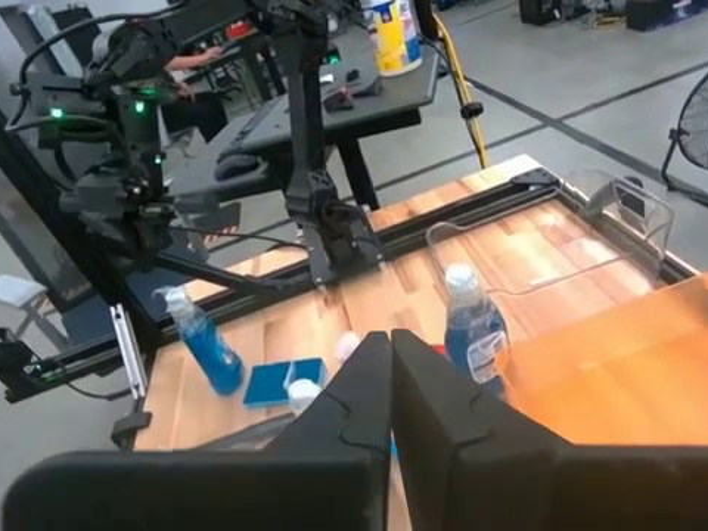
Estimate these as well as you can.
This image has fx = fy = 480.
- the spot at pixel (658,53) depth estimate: 3.31 m
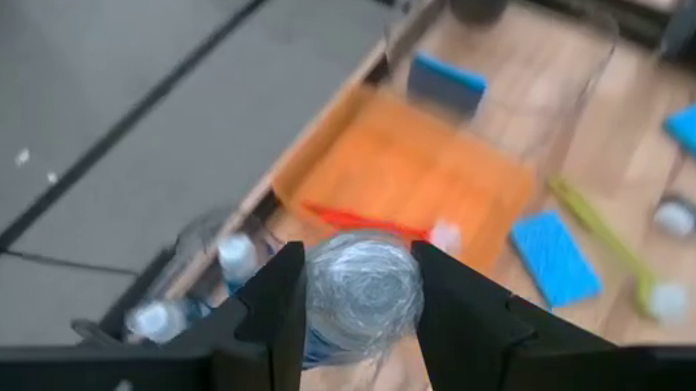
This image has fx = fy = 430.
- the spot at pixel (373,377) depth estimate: 0.46 m
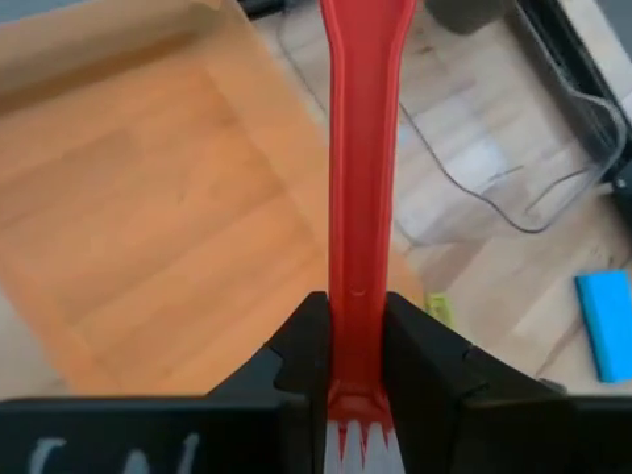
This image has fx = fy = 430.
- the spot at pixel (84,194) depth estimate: 0.26 m
